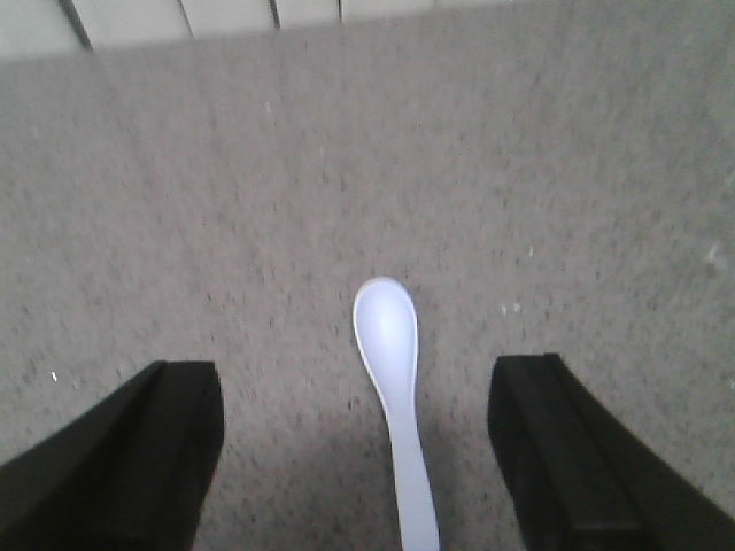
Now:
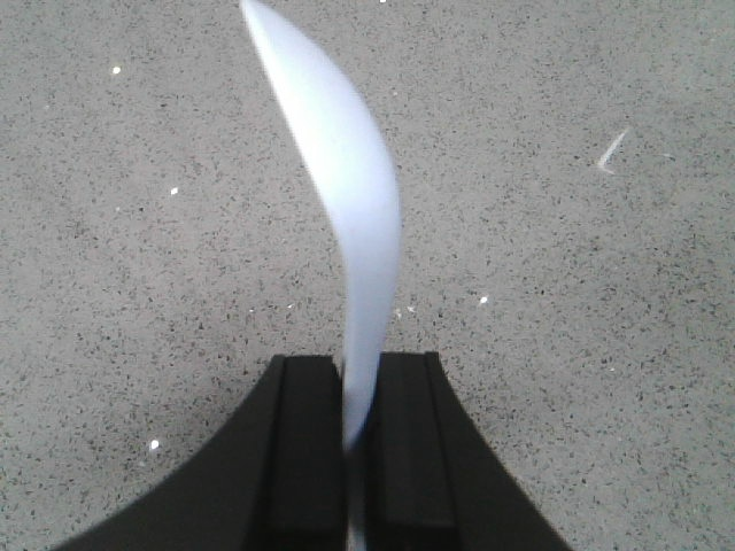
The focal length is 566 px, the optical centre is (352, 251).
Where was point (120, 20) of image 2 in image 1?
[275, 71]
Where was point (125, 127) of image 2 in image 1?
[269, 149]
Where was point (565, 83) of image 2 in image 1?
[679, 136]
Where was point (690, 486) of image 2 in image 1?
out of view
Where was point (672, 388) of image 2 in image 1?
out of view
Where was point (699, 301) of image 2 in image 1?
out of view
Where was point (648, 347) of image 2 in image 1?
out of view
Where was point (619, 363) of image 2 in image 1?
out of view
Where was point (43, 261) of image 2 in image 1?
[187, 245]
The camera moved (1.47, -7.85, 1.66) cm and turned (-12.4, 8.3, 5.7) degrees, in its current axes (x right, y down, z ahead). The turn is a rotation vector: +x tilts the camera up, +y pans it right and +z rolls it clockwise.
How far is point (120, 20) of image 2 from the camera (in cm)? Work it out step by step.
In image 1: (275, 71)
Lens distortion: small
With the camera's turn undone = (275, 71) rotated by (12.4, -8.3, -5.7) degrees = (150, -71)
Disparity in y = -71 - 20 = -91 px
Pixels from centre = -71 - 251 = -322 px
Depth = (focal length * move down - pixels from centre * move ahead) / disparity = (566 * (-7.85) - (-322) * 1.66) / (-91) = (-4443.1 - (-534.52)) / (-91) = -3908.58 / (-91) = 43.0 cm
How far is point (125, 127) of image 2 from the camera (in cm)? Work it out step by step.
In image 1: (269, 149)
Lens distortion: small
With the camera's turn undone = (269, 149) rotated by (12.4, -8.3, -5.7) degrees = (157, 23)
Disparity in y = 23 - 127 = -104 px
Pixels from centre = 23 - 251 = -228 px
Depth = (focal length * move down - pixels from centre * move ahead) / disparity = (566 * (-7.85) - (-228) * 1.66) / (-104) = (-4443.1 - (-378.48)) / (-104) = -4064.62 / (-104) = 39.1 cm
